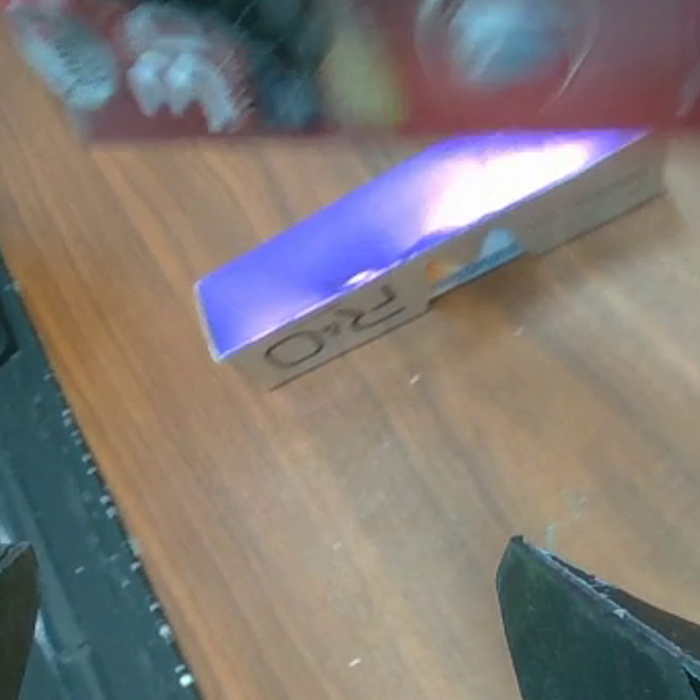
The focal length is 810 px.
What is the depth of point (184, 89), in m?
0.219
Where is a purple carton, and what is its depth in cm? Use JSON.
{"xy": [474, 202], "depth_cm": 30.0}
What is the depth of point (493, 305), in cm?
34.0
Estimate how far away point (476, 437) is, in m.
0.331
